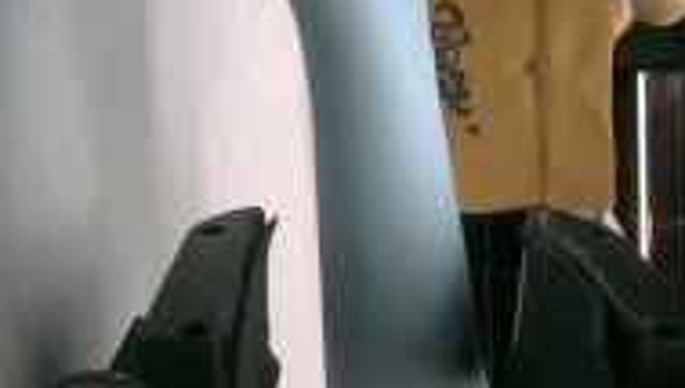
Of the surface at x=172, y=88 and the surface at x=418, y=183, the one with the larger depth is the surface at x=172, y=88.
In this image, the depth of the surface at x=128, y=128 is roughly 0.121 meters.
Going straight from the surface at x=418, y=183 to the surface at x=38, y=59 covers 0.051 meters.
The distance of the surface at x=175, y=41 from the surface at x=172, y=88 is about 0.009 meters.
Comparing how far the surface at x=175, y=41 and the surface at x=462, y=175 are from the camera, the nearer is the surface at x=175, y=41.
